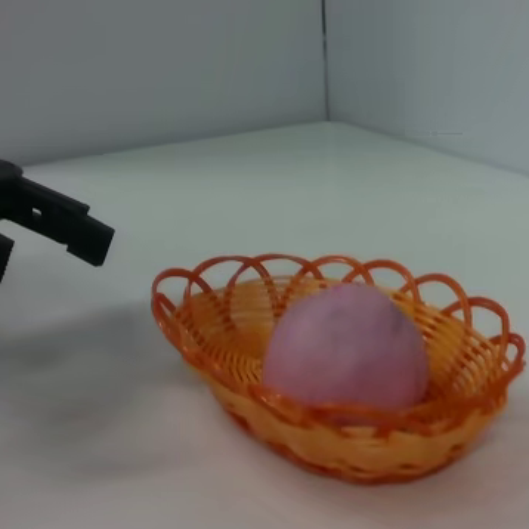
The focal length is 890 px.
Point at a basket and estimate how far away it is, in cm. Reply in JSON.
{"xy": [219, 328], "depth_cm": 41.9}
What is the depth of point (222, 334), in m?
0.418
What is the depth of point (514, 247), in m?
0.565
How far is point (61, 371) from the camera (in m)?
0.429
